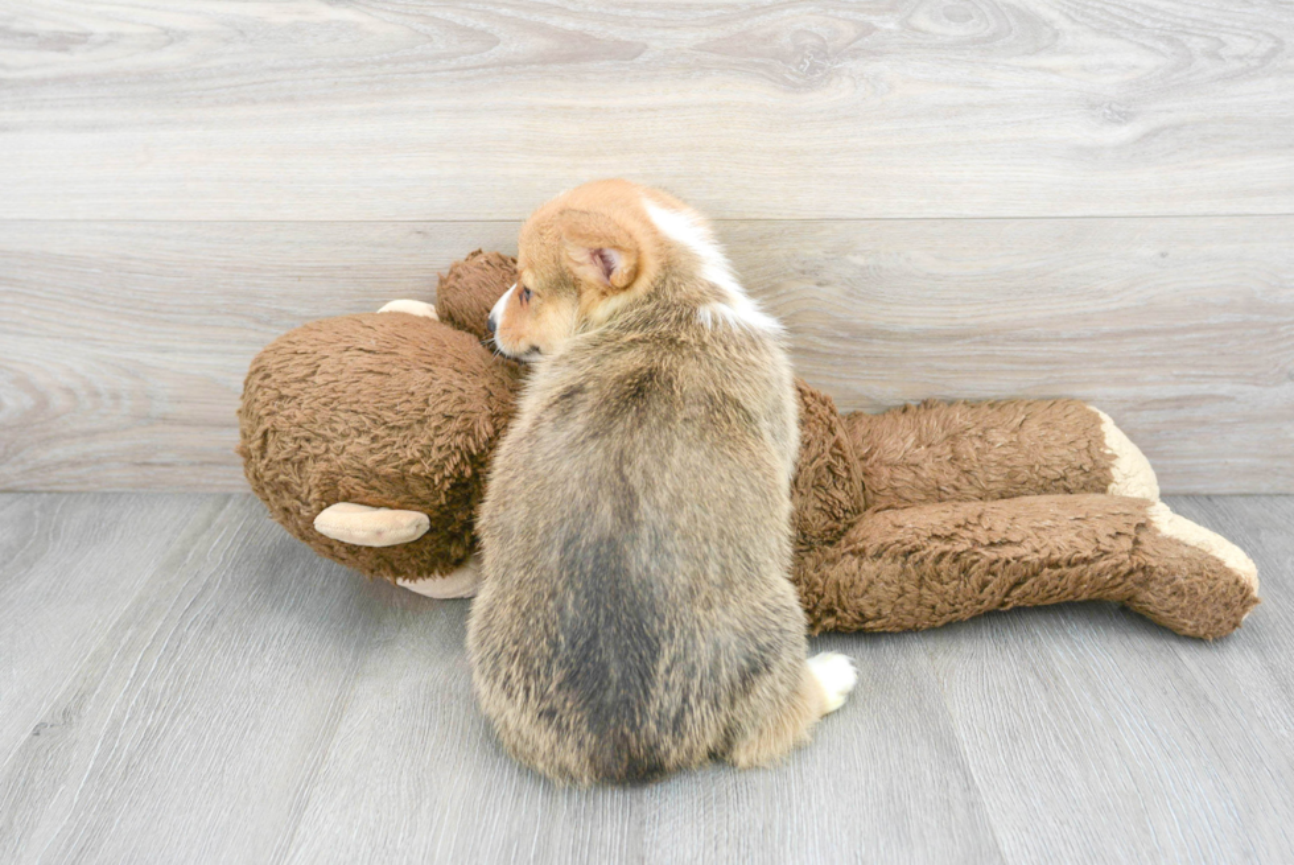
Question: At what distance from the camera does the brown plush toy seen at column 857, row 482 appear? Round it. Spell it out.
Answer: sixty-one centimetres

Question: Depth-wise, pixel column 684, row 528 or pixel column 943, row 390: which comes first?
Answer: pixel column 684, row 528

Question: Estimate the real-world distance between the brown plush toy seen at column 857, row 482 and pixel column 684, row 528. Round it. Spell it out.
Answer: fourteen centimetres

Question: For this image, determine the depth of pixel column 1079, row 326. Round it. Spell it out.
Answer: sixty-five centimetres

